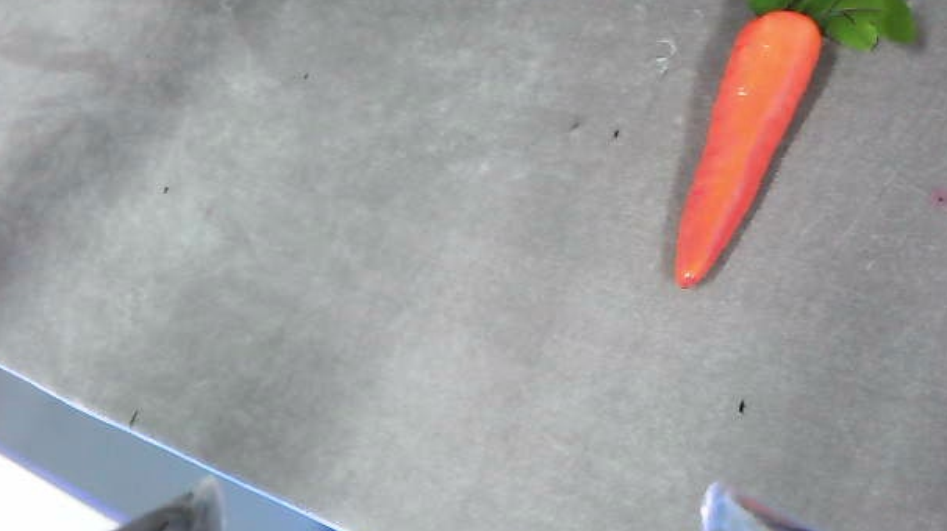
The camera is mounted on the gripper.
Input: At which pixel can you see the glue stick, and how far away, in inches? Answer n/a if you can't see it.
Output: n/a
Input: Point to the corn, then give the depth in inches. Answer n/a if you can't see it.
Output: n/a
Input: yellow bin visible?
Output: No.
Input: What's the sideways correction so the jaws line up with the carrot at (746,136)? No need to be exact. Answer n/a if you can't see it.
Output: Right 5 inches.
